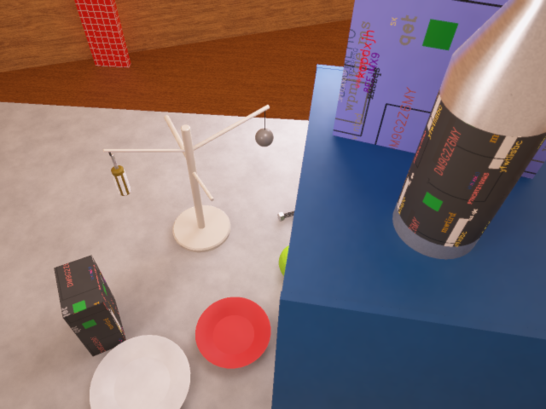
### The spot at (x=455, y=3) nearer to the lens than the ball at (x=264, y=137)?
[a] Yes [b] No
[a] Yes

### Distance of the screwdriver at (x=120, y=178) from the lens?
[a] 136.8 cm [b] 74.3 cm [c] 251.9 cm [d] 40.3 cm
[b] 74.3 cm

### Estimate the real-world distance between the spot at (x=397, y=4) and the plate at (x=142, y=376).
[a] 156.6 cm [b] 14.8 cm [c] 71.4 cm [d] 32.5 cm
[c] 71.4 cm

### What's the length of the vector from the spot at (x=421, y=231) to the spot at (x=525, y=407)?
[a] 18.6 cm [b] 9.9 cm
[a] 18.6 cm

### Next, the distance between the ball at (x=264, y=137) and the spot at (x=447, y=94).
[a] 63.2 cm [b] 37.0 cm
[a] 63.2 cm

### Range to the plate at (x=142, y=376)?
[a] 74.4 cm [b] 110.9 cm
[a] 74.4 cm

### Tell me: the spot at (x=447, y=94) or the spot at (x=79, y=298), which is nearer the camera?
[a] the spot at (x=79, y=298) [b] the spot at (x=447, y=94)
[b] the spot at (x=447, y=94)

### Distance, the spot at (x=455, y=3) to the screwdriver at (x=120, y=178)?
[a] 94.8 cm [b] 61.8 cm
[b] 61.8 cm

